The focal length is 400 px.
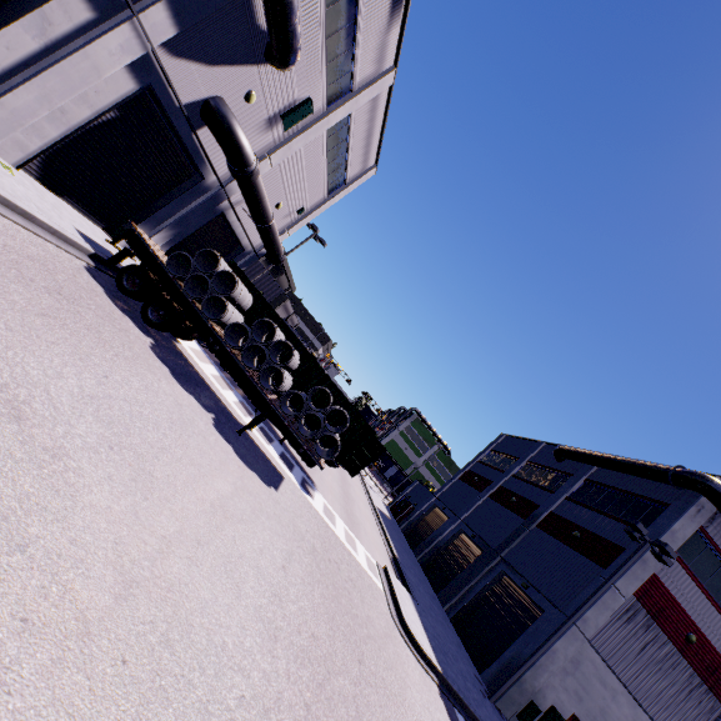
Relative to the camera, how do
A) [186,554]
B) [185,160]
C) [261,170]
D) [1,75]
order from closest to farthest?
1. [186,554]
2. [1,75]
3. [185,160]
4. [261,170]

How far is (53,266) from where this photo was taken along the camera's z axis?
31.0 feet

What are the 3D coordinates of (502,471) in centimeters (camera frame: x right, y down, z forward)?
(1295, 1013, 3559)

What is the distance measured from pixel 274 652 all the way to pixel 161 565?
89.0 inches

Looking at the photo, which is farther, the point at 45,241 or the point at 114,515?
the point at 45,241

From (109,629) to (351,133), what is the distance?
23419 millimetres

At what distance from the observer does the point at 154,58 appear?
11501mm

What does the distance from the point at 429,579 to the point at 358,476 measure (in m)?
16.3

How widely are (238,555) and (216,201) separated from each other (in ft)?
53.3

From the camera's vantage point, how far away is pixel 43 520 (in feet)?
13.4

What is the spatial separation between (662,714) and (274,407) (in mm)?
22602

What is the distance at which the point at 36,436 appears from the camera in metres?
4.90

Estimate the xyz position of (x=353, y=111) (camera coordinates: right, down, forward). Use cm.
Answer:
(-34, -1236, 2028)

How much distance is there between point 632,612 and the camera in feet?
58.5

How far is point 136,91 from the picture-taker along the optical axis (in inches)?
470

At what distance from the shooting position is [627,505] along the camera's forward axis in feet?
71.1

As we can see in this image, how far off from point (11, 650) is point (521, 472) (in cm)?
3516

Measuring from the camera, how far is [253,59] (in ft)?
45.0

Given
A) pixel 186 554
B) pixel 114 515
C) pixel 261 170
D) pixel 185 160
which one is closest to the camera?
pixel 114 515

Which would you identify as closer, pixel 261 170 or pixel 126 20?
pixel 126 20

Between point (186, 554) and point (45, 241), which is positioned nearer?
point (186, 554)

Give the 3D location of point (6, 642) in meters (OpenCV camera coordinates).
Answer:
(-2.63, 2.11, 3.01)

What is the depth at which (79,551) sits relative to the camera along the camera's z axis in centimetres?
419
